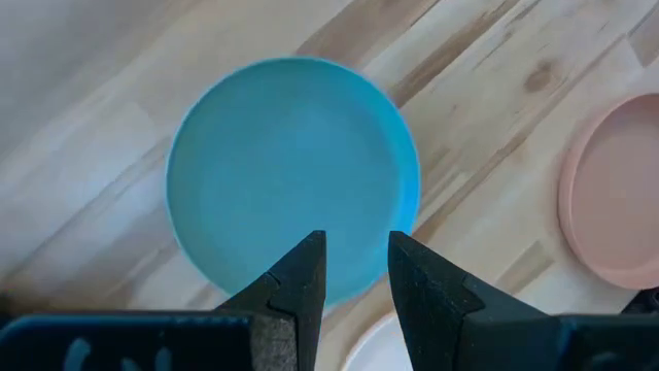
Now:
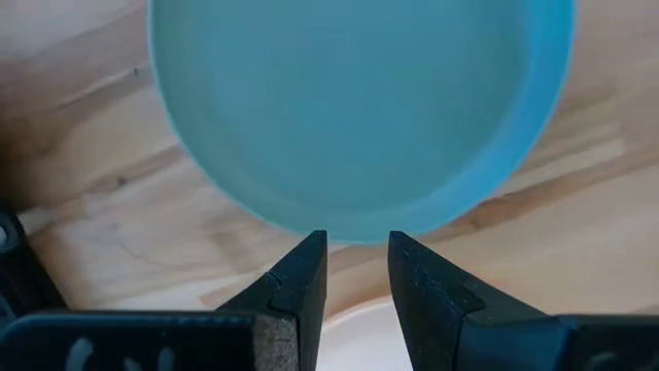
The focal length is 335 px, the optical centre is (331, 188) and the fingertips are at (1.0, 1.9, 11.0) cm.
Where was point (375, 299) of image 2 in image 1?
[375, 324]
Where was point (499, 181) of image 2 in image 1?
[411, 226]
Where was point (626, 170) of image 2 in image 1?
[472, 188]
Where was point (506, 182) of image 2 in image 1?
[415, 223]
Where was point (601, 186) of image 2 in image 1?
[465, 201]
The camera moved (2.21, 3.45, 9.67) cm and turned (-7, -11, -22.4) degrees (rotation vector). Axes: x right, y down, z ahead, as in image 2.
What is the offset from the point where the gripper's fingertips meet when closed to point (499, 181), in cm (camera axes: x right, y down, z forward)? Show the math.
In image 1: (411, 226)
Lens distortion: small
With the camera's turn undone = (411, 226) rotated by (7, 11, 22.4) degrees = (466, 229)
Shift in y = 229 - 181 = 48 px
Pixels from centre = 229 - 188 = 41 px
Depth = (focal length × move down - pixels from centre × move ahead) / shift = (335 × 3.45 - 41 × 9.67) / 48 = (1155.75 - 396.47) / 48 = 759.28 / 48 = 15.8 cm
Right of the camera = (x - centre x) × depth / focal length = (499 - 331) × 15.8 / 335 = 7.9 cm
Down from the camera = (y - centre y) × depth / focal length = (181 - 188) × 15.8 / 335 = -0.3 cm
From the fingertips = (right, down, depth) - fingertips = (7.9, -0.3, 15.8) - (1.0, 1.9, 11.0) = (6.9, -2.2, 4.8) cm
If I closed now, would that point be between the fingertips? no
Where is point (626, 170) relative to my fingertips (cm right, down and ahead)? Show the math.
In image 1: (472, 188)
Lens distortion: small
With the camera's turn undone = (472, 188) rotated by (7, 11, 22.4) degrees = (549, 219)
Shift in x = 549 - 626 = -77 px
Pixels from centre = 549 - 331 = 218 px
Depth = (focal length × move right - pixels from centre × move ahead) / shift = (335 × 2.21 - 218 × 9.67) / (-77) = (740.35 - 2108.06) / (-77) = -1367.71 / (-77) = 17.8 cm
Right of the camera ≈ 15.9 cm
Down from the camera ≈ -1.0 cm
From the fingertips = (right, down, depth) - fingertips = (15.9, -1.0, 17.8) - (1.0, 1.9, 11.0) = (14.9, -2.9, 6.8) cm
If I closed now, would that point be between the fingertips? no
